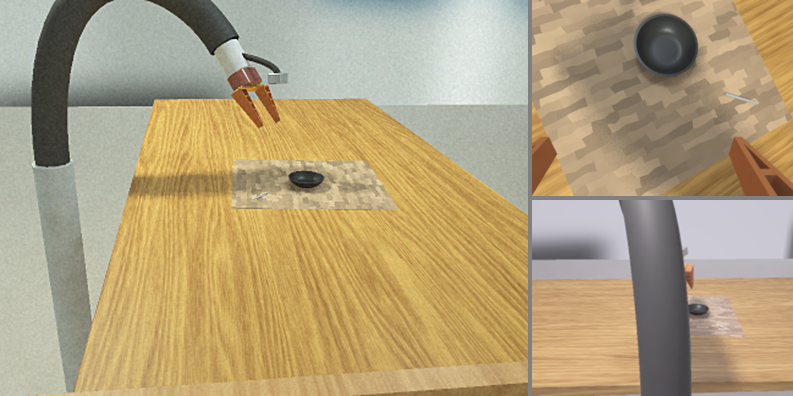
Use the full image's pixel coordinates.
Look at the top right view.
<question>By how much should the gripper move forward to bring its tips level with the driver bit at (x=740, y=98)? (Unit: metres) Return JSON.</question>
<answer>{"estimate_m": 0.130}</answer>
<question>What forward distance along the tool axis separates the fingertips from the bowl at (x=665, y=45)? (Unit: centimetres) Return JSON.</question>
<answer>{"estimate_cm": 16.3}</answer>
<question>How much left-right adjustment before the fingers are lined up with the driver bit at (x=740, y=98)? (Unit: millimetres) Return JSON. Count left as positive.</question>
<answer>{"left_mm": -121}</answer>
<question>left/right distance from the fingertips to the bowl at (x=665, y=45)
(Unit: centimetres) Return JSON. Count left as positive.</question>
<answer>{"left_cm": -1.6}</answer>
